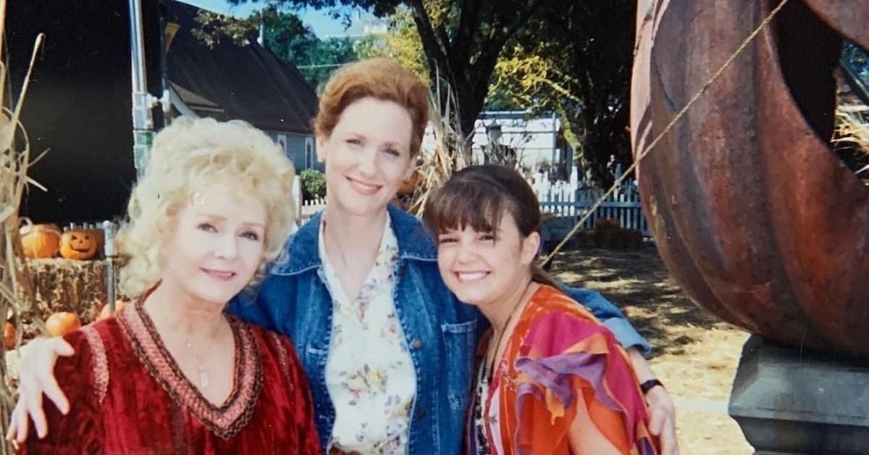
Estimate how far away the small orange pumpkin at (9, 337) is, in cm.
566.2
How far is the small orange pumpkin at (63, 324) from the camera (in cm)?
685.2
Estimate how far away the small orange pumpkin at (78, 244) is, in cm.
793.0
